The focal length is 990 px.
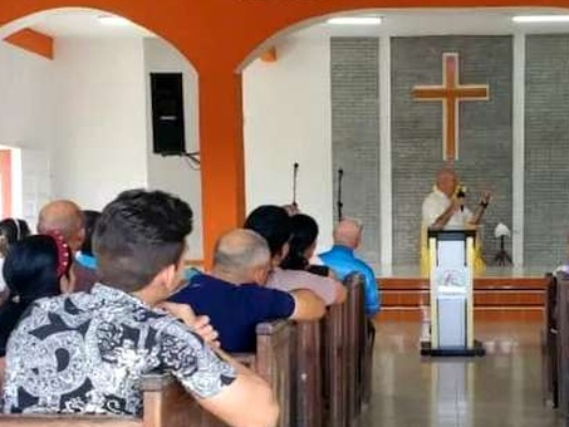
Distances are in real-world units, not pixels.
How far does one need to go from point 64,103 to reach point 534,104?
6.00 m

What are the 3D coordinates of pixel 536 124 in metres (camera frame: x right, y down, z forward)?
(3.14, -1.11, 12.15)

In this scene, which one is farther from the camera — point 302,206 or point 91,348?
point 302,206

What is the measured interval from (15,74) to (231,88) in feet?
17.2

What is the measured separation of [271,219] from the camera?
4.07m

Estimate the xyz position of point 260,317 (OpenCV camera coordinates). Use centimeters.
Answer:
(-7, 32, 308)

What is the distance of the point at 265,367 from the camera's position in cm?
276

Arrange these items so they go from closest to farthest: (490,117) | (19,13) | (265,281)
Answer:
(265,281)
(19,13)
(490,117)

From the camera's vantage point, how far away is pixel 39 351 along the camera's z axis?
2.00m

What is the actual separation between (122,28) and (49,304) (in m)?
10.6

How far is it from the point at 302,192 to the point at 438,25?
2760 millimetres

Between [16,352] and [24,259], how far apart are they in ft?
2.06

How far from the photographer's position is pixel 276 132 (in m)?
12.8

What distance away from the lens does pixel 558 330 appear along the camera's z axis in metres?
5.21

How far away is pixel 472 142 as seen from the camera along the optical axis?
12266mm

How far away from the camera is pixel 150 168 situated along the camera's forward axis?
13065 millimetres

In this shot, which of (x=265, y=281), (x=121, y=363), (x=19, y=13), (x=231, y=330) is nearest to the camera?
(x=121, y=363)

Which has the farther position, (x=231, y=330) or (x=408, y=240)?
(x=408, y=240)

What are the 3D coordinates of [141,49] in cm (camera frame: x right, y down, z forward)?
(-181, -209, 1305)

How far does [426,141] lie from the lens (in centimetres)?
1236

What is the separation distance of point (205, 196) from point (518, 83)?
19.5 ft

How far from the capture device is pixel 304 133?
41.6 ft

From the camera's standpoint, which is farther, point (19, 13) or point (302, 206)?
point (302, 206)
